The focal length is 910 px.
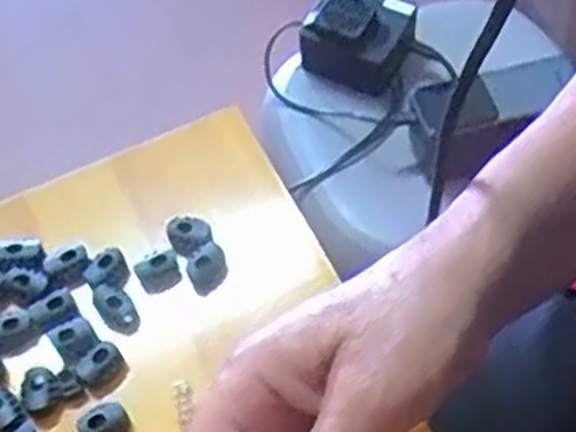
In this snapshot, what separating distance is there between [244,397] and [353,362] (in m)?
0.039

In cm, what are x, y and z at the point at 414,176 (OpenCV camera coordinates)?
(9.9, -3.1, 71.4)

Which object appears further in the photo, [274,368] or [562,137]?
[562,137]

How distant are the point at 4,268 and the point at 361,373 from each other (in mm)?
222

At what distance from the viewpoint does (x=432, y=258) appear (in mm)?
317

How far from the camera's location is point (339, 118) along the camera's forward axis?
2.453 ft

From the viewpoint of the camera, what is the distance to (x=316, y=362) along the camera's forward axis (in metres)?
0.304

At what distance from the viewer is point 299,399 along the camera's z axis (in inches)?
12.07

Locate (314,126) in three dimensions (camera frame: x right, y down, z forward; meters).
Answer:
(0.022, -0.072, 0.746)

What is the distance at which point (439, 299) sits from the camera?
0.308 m

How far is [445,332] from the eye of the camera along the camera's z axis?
0.302m

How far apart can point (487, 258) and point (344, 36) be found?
0.449 metres

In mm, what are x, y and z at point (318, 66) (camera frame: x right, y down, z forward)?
(26, -124, 764)

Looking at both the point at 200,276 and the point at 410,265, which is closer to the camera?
the point at 410,265

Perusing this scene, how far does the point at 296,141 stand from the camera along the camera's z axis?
2.429ft

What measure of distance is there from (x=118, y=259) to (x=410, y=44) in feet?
1.321

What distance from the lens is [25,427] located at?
1.305ft

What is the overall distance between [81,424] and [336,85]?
0.439m

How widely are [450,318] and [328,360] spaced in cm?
4.3

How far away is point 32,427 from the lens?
0.398 meters

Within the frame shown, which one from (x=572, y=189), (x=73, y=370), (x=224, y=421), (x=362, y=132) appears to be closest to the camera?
(x=224, y=421)

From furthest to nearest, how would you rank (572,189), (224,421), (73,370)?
(73,370) > (572,189) > (224,421)
